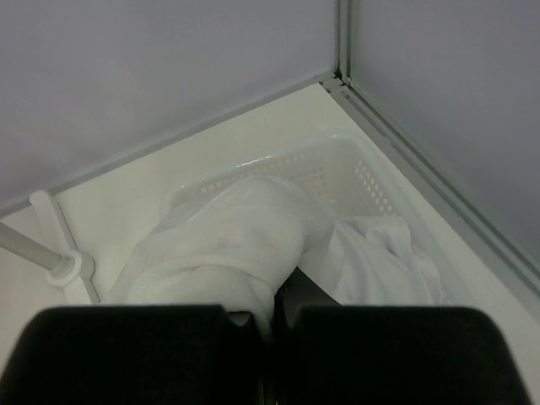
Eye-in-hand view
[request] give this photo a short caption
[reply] gripper holding fabric over a white basket
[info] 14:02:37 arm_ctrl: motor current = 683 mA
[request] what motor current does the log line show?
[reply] the log shows a motor current of 683 mA.
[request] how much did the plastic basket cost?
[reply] there's no way to tell its price from the photo.
[request] Report the depth value at the basket at pixel (337,164).
[reply] around 45.0 cm
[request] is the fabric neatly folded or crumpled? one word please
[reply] crumpled
